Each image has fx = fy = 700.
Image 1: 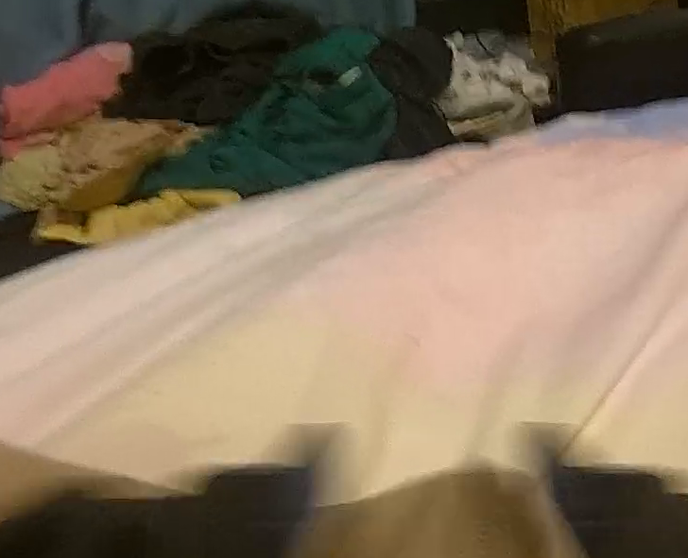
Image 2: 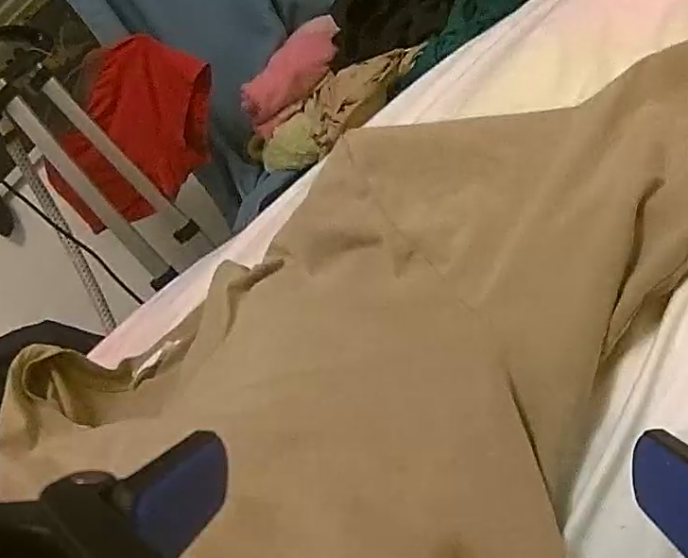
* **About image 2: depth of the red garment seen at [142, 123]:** 50.9 inches
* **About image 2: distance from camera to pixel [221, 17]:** 59.0 inches
